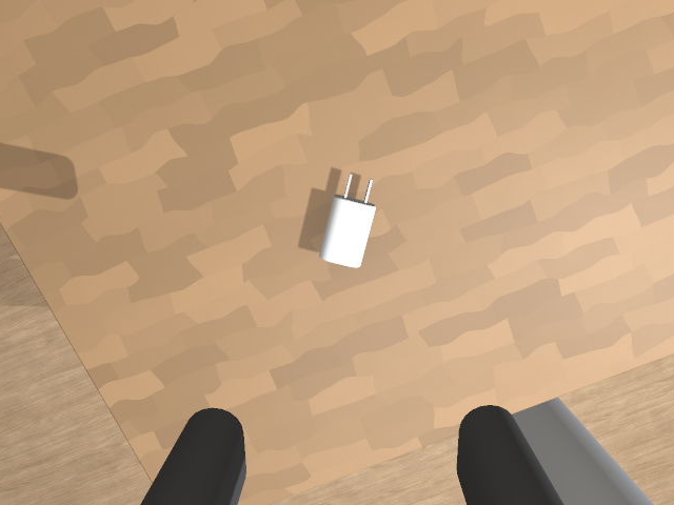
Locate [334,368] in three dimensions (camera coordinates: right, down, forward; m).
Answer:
(-0.001, 0.081, 0.314)

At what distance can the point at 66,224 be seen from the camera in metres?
0.293

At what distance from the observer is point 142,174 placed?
11.27 inches

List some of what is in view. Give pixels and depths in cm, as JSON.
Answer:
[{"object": "plug", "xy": [348, 228], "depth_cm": 27.1}]

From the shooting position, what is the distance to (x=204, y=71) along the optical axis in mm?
273

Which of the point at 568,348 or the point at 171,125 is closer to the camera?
the point at 171,125

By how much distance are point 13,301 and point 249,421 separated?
1282 millimetres

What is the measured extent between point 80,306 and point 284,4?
0.230 meters

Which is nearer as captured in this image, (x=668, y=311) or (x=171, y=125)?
(x=171, y=125)

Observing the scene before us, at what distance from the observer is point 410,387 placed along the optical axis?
0.317m

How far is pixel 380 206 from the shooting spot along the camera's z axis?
290mm

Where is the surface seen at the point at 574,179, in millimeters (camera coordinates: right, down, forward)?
(154, -47, 285)

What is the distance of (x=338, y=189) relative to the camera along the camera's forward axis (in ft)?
0.943

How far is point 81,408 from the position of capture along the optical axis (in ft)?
4.488

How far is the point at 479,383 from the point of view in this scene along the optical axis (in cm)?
31.6

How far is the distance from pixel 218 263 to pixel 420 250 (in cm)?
13.2

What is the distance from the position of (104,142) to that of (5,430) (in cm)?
150.5
